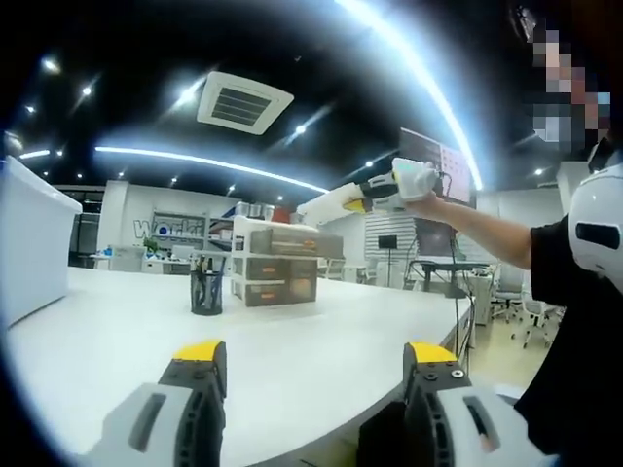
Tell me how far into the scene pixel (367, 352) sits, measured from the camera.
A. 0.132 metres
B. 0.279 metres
B
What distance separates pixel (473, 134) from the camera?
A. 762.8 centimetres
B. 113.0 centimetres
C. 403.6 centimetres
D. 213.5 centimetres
D
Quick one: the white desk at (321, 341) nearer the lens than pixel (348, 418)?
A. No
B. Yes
A
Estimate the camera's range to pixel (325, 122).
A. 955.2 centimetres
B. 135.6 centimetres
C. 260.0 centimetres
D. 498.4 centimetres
C
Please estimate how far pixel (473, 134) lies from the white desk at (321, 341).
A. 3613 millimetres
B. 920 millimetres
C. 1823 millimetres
A
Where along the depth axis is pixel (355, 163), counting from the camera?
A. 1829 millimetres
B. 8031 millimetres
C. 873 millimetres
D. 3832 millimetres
D
